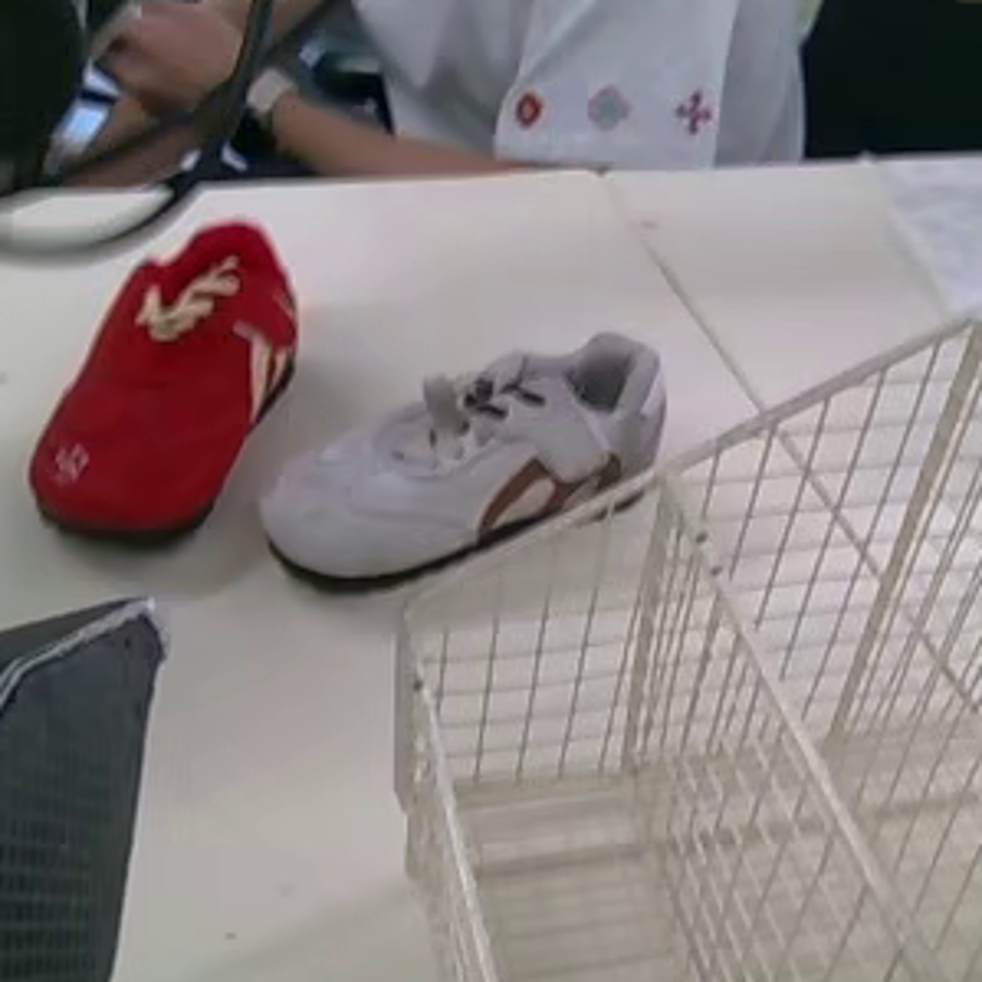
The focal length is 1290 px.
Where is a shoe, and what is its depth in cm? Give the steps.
Pixel: (504, 448)
Edges: (269, 540), (658, 381)
Size in the image = √((658 − 269)² + (540 − 381)²) = 420 px
Physical size ≈ 16.0 cm
Distance = focal length × physical size / size in the image = 1290 × 16.0 / 420 = 49.1 cm
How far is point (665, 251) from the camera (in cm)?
72.2
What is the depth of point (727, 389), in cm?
60.6
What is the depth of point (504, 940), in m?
0.37
